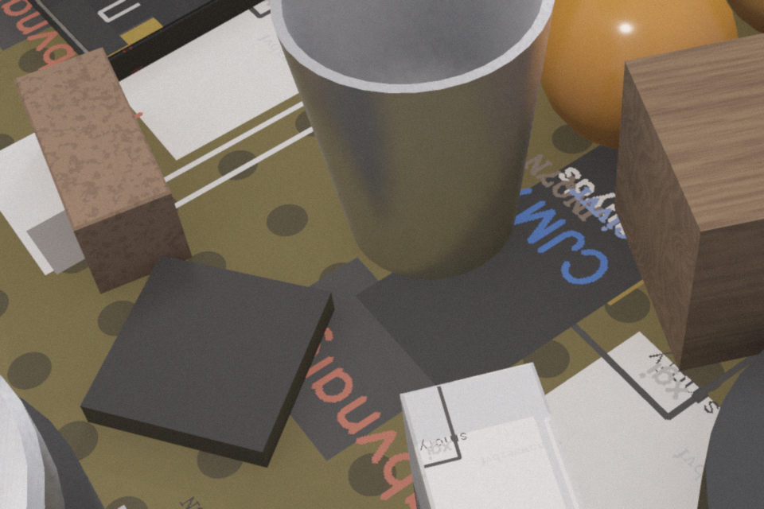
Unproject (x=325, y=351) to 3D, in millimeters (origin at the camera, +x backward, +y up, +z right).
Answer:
(-389, -28, -16)

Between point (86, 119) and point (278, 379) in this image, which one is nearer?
point (278, 379)

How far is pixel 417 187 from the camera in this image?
1.178 feet

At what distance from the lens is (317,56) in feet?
1.240

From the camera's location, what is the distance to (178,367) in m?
0.379

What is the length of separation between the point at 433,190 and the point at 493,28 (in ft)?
0.187

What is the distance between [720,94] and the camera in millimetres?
353

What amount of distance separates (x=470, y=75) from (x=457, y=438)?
97 mm

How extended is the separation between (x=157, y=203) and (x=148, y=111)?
76mm

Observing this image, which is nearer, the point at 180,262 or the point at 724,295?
the point at 724,295

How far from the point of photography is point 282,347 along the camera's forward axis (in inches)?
14.97

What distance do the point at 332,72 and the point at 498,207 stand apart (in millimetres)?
77

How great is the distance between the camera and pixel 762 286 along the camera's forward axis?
0.349 metres

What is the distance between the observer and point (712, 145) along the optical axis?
34.2cm

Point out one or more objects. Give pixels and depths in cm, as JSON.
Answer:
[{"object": "box", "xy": [103, 169], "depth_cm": 39.8}, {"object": "tile", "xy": [210, 359], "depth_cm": 38.0}]

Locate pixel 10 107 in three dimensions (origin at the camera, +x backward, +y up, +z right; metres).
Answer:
(-0.465, 0.052, -0.130)

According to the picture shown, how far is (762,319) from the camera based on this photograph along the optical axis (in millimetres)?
361

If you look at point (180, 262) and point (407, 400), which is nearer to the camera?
point (407, 400)
